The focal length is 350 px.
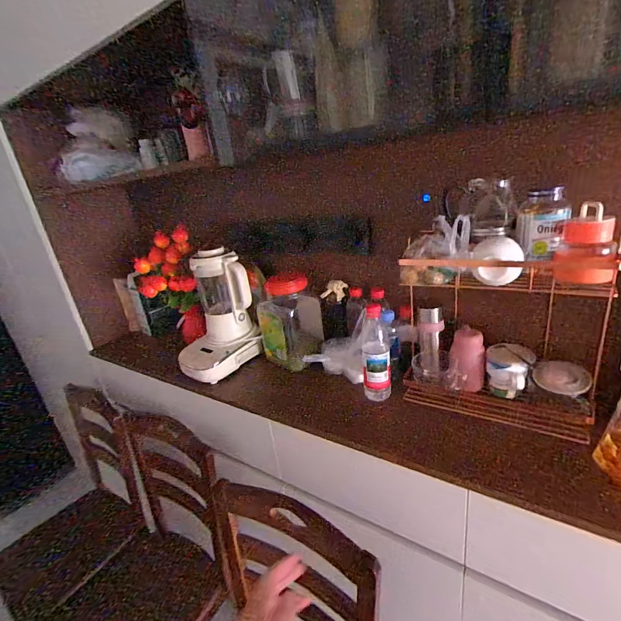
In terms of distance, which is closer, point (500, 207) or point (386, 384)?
point (500, 207)

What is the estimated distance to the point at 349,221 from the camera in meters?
0.891

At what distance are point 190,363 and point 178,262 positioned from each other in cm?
36.2

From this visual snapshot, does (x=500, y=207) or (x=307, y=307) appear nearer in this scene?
(x=500, y=207)

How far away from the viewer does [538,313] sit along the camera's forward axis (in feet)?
2.347

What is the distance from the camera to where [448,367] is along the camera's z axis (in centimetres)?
81.7

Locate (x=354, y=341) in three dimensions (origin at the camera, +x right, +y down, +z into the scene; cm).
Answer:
(11.5, 8.2, 90.5)

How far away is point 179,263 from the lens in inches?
46.92

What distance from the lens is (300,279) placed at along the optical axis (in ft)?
3.150

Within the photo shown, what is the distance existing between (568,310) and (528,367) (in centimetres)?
13.9

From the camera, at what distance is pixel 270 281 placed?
97.5 cm

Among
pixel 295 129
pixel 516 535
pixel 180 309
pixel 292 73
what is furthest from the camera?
pixel 180 309

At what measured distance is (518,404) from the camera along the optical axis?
746 mm

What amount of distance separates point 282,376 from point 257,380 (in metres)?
0.077

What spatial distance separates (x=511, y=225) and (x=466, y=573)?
0.810 meters

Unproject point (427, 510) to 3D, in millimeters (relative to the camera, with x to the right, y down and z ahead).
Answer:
(306, 522, 903)

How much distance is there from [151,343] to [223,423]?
59.8 cm

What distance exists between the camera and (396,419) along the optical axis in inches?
34.39

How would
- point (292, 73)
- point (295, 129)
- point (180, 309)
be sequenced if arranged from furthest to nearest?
point (180, 309)
point (295, 129)
point (292, 73)

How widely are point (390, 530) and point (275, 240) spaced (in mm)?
826

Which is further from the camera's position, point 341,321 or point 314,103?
point 341,321

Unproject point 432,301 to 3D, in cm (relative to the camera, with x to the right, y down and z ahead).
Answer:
(28.7, -2.2, 81.1)

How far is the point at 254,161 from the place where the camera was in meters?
0.799
